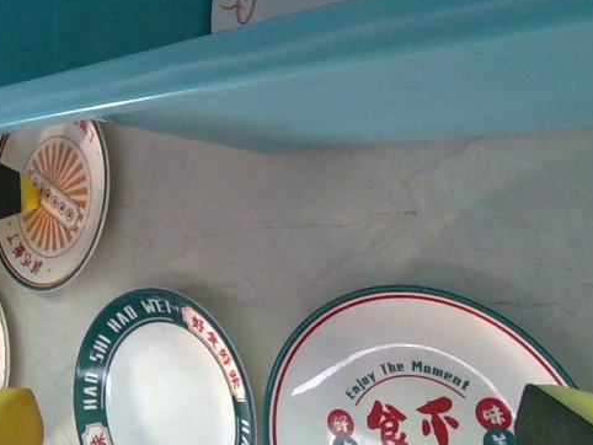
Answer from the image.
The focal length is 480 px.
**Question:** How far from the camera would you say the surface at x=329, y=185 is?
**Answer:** 11.9 inches

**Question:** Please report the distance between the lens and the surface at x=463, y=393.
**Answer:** 9.9 inches

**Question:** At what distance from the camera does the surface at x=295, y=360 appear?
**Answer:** 11.4 inches

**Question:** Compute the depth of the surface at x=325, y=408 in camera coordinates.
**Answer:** 11.3 inches

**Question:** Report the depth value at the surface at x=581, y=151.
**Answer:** 9.3 inches

